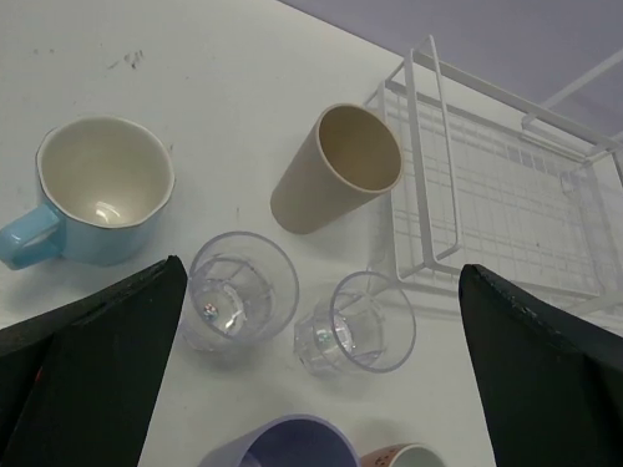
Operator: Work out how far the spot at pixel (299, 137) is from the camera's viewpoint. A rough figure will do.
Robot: 55 cm
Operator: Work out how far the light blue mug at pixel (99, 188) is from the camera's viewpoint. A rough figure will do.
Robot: 39 cm
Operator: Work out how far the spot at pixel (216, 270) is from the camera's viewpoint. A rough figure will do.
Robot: 43 cm
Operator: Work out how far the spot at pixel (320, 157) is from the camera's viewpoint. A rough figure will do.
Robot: 39 cm
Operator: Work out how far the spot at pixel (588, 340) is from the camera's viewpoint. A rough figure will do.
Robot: 9 cm
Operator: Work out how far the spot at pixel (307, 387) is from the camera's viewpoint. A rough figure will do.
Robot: 45 cm
